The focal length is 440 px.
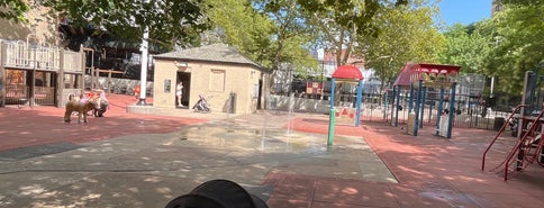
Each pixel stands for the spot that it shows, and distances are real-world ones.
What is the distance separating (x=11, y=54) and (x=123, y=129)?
30.4 feet

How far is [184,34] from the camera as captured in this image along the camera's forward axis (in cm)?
613

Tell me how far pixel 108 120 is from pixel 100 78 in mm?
29590

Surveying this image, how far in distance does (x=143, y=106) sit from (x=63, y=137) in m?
10.3

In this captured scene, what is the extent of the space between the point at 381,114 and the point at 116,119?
63.0 feet

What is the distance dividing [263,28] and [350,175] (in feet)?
85.9

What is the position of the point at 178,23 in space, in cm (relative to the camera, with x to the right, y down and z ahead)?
(-120, -104, 588)

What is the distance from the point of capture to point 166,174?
7.39 meters

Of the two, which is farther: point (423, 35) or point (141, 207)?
point (423, 35)

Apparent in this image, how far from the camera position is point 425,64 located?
17785 millimetres

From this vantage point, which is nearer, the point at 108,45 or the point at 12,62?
the point at 12,62

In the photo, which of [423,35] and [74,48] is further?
[74,48]

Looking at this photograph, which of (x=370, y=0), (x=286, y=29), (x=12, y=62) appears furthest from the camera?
(x=286, y=29)

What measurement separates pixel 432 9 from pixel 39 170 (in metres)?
26.2

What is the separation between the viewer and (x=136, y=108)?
20895 mm

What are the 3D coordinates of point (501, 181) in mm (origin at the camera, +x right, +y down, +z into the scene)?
(4529, 1527, 8343)

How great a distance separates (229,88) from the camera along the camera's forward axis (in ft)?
79.0

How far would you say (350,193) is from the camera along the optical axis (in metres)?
6.61

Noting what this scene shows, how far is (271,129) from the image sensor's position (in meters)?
16.5

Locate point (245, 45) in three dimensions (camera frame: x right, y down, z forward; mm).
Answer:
(-1965, -4462, 34389)

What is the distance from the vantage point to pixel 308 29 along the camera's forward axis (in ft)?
103

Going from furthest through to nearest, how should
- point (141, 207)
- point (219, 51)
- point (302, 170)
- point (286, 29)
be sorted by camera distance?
point (286, 29), point (219, 51), point (302, 170), point (141, 207)

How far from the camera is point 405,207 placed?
235 inches
